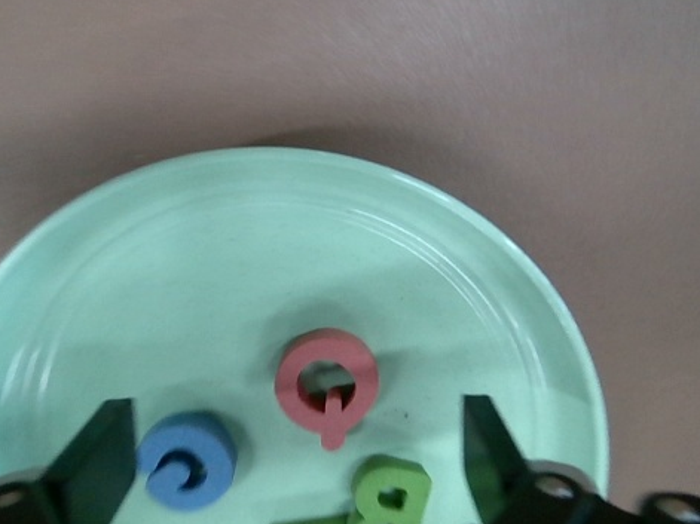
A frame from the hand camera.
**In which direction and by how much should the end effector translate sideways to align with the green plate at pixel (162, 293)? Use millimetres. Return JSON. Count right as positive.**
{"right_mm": -44}

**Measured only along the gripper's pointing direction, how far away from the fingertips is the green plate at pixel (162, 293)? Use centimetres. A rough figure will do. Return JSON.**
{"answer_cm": 2}

